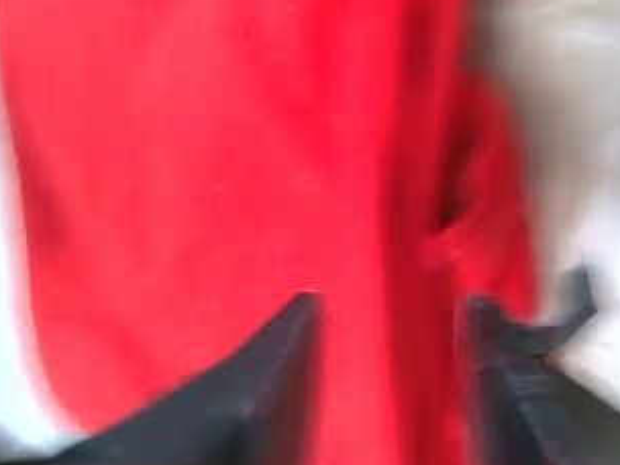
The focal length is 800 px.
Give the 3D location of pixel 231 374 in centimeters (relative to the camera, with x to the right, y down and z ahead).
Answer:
(-1.0, 1.8, 10.2)

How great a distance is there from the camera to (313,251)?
0.216 m

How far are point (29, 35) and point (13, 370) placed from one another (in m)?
0.337

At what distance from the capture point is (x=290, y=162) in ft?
0.704

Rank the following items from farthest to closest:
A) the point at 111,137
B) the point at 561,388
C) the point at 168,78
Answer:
1. the point at 111,137
2. the point at 168,78
3. the point at 561,388

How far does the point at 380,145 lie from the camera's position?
0.570 feet

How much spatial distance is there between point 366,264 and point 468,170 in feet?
0.112

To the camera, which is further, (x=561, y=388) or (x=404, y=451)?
(x=404, y=451)

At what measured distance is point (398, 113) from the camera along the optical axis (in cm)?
17.1

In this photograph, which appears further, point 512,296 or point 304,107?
point 304,107

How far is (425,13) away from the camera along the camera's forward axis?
0.541 feet

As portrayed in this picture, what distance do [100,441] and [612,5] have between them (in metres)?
0.116

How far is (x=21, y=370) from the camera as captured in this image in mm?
567

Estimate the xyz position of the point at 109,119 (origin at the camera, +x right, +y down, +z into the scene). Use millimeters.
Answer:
(-71, -41, 294)

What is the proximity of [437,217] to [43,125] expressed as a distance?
8.00 inches

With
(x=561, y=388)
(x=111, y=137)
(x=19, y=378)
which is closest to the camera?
(x=561, y=388)

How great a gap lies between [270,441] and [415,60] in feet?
0.312

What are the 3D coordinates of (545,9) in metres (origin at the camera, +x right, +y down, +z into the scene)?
(0.047, -0.045, 0.155)

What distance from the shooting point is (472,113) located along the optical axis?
16.8 centimetres

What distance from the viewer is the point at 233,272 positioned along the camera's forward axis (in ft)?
0.843

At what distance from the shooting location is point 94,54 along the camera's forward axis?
28.6 cm

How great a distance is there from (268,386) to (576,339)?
101 millimetres

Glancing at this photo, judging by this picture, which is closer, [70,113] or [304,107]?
[304,107]
